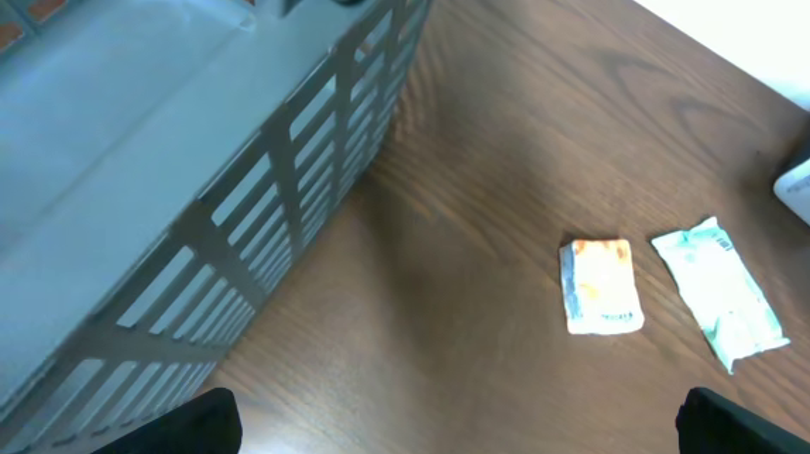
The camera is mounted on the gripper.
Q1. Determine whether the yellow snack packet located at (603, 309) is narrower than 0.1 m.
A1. yes

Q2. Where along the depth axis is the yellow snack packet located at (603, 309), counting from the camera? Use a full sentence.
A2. Relative to the camera, the yellow snack packet located at (603, 309) sits at a depth of 36.2 cm.

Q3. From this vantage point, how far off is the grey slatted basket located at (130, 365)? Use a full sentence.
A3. The estimated depth of the grey slatted basket located at (130, 365) from the camera is 15.5 cm.

